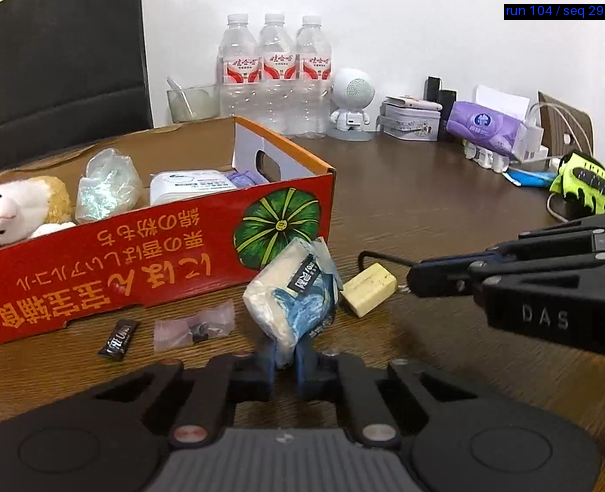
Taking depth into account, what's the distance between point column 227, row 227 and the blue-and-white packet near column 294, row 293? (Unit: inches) 2.4
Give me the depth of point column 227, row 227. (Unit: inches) 7.2
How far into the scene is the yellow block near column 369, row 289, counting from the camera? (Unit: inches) 7.5
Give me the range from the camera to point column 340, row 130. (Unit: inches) 22.3
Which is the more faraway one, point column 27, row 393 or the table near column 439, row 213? table near column 439, row 213
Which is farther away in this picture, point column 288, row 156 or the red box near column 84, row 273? point column 288, row 156
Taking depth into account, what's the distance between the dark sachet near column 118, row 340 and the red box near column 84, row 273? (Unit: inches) 1.7
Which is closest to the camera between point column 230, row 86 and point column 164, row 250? point column 164, row 250
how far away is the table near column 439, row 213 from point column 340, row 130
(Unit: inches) 12.2
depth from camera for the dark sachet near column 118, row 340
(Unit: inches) 6.2
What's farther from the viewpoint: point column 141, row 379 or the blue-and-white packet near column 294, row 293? blue-and-white packet near column 294, row 293
